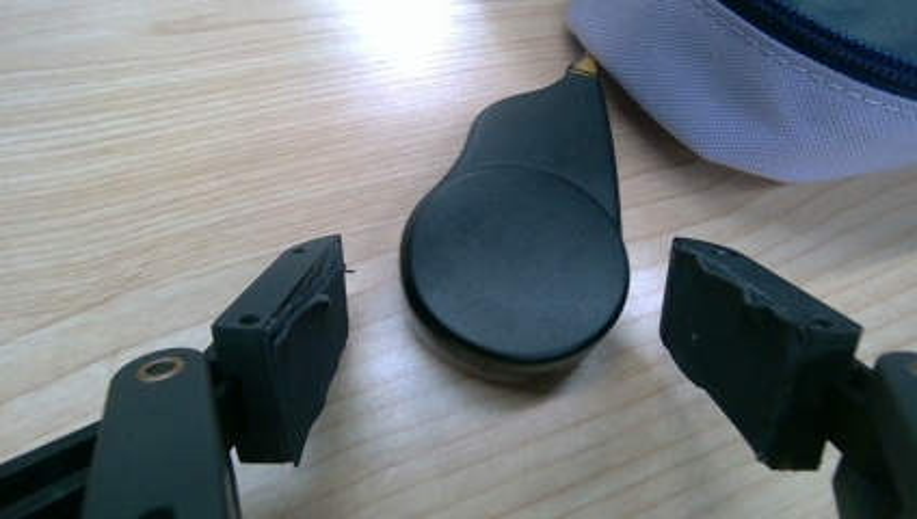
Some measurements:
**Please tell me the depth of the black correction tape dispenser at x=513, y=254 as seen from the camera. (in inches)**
3.7 inches.

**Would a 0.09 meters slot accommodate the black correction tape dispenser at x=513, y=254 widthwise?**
Yes.

